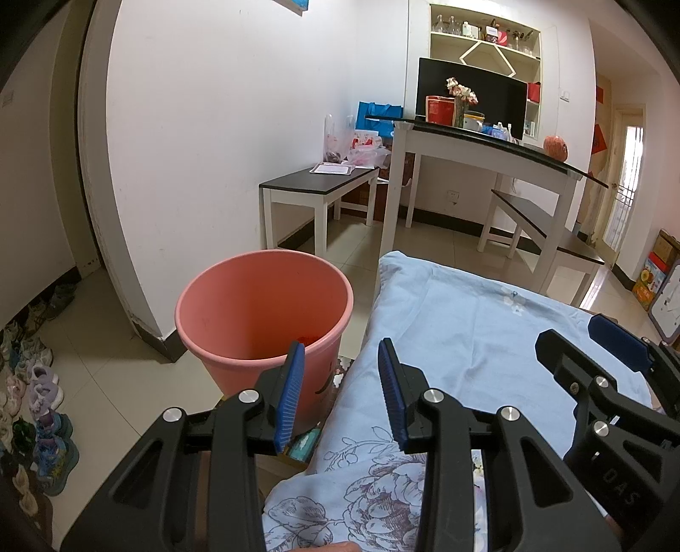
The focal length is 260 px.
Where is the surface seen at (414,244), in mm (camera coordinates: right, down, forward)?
(479, -228, 1672)

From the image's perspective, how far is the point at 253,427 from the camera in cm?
6.7

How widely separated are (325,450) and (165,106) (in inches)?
33.16

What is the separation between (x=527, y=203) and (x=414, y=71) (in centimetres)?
123.4

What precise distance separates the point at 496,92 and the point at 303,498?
6.247 ft

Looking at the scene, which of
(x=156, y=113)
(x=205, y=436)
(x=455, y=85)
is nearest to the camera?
(x=205, y=436)

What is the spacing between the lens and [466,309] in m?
0.36

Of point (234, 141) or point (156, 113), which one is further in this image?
point (234, 141)

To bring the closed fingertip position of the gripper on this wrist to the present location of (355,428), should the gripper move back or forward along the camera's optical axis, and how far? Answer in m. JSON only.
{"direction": "forward", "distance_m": 0.076}

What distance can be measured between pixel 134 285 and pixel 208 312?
20.20 inches

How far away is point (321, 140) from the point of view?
145.6 centimetres

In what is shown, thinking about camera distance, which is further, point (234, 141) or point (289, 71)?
point (289, 71)

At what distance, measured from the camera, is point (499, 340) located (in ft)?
1.00

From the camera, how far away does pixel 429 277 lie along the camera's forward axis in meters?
0.41

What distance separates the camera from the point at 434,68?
1.16 meters

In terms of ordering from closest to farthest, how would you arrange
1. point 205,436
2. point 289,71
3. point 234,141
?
point 205,436, point 234,141, point 289,71

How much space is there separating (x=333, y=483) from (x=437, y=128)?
0.80 metres

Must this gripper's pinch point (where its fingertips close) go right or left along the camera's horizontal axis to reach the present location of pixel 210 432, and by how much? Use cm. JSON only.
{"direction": "left", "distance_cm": 4.1}

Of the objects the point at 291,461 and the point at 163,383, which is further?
the point at 163,383

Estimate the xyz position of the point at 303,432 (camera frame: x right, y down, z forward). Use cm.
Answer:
(-6.4, 25.7, 38.1)

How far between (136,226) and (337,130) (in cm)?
139.9

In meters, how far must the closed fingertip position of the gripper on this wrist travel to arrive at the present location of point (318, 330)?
0.31

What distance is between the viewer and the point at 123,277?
2.052 ft

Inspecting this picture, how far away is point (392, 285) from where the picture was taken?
1.261 feet

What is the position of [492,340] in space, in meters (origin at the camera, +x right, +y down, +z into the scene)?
(0.205, 0.083, 0.307)

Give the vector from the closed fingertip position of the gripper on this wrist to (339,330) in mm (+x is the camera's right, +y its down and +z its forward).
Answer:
(-2, 18, 136)

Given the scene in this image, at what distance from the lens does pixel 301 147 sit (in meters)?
1.26
